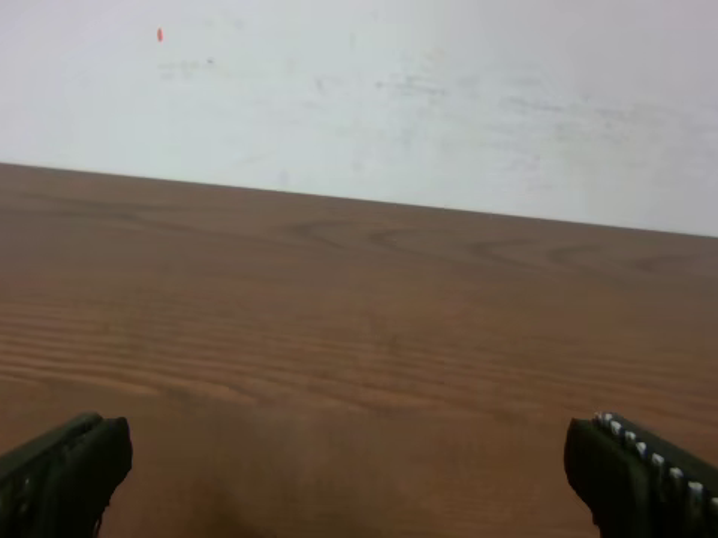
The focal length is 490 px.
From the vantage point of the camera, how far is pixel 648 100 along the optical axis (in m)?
0.570

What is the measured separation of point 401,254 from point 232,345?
217 mm

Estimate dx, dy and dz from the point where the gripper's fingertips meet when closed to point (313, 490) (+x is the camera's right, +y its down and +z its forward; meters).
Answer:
(-0.023, 0.090, 0.174)

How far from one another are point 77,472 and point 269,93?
1.755 ft

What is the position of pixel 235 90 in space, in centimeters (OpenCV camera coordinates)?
(-14.1, -20.4, 55.1)

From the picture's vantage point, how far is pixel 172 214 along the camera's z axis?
0.522 metres

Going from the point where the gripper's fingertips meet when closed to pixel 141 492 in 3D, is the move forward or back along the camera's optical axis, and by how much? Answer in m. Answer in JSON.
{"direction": "forward", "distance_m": 0.159}

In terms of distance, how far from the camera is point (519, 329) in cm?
42.5

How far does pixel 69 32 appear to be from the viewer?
1.699 feet

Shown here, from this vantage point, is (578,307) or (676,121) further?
(676,121)

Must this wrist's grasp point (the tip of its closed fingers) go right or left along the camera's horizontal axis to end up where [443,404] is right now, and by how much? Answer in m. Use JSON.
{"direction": "right", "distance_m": 0.061}

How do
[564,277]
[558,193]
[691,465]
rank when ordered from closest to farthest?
1. [691,465]
2. [564,277]
3. [558,193]

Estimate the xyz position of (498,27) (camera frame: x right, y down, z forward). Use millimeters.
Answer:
(152, -263, 528)

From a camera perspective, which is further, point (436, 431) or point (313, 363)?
point (313, 363)

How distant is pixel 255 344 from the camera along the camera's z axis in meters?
0.364

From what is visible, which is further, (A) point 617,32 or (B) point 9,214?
(A) point 617,32

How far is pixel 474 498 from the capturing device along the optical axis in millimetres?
278

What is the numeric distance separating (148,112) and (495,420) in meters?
0.498

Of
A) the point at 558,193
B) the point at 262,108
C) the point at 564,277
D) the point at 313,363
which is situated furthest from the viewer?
the point at 558,193

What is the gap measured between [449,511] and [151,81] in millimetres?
526

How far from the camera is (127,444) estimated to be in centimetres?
9.4

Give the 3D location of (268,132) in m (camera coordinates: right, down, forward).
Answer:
(-0.107, -0.162, 0.574)

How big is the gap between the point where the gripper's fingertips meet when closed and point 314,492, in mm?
196

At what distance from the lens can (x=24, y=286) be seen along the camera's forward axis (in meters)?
0.388

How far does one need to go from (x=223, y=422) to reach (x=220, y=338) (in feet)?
0.266

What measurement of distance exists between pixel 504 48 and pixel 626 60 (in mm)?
140

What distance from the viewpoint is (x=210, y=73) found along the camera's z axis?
542mm
